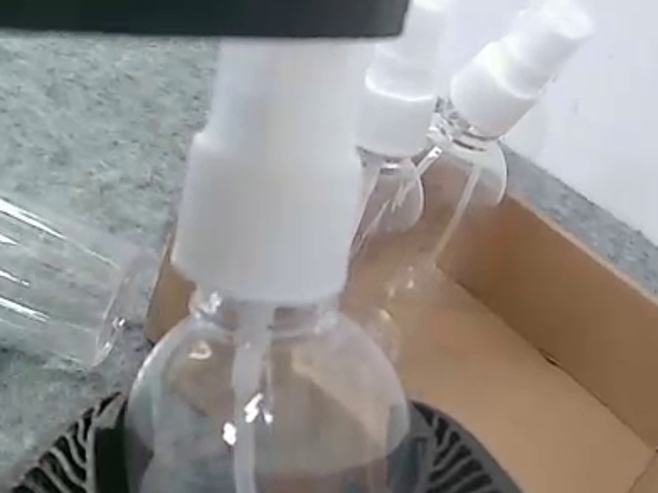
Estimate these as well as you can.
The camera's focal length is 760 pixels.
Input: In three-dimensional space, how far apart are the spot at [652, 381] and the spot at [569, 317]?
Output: 4.2 centimetres.
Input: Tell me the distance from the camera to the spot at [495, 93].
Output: 23.1 centimetres.
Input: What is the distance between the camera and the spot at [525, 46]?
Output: 22.3 centimetres.
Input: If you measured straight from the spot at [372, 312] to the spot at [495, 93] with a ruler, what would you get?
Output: 13.3 centimetres.
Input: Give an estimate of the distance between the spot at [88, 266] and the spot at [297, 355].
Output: 22.0 centimetres.
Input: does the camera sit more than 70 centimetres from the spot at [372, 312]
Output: Nope.
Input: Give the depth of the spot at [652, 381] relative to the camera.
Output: 33.0 centimetres.
